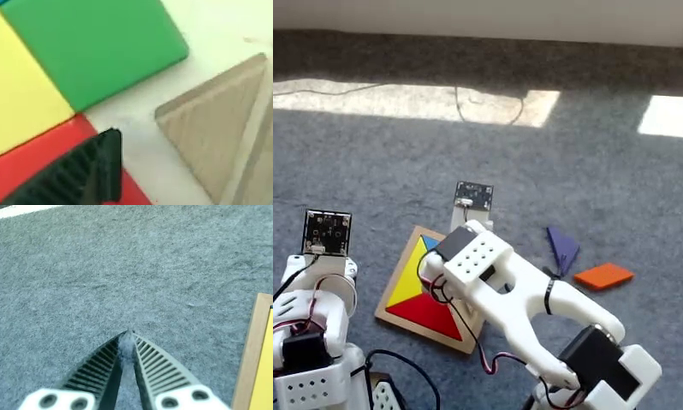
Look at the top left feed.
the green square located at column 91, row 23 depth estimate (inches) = 4.6
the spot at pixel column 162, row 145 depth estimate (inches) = 5.4
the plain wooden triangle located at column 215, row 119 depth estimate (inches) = 5.0
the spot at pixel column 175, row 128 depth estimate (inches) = 5.0
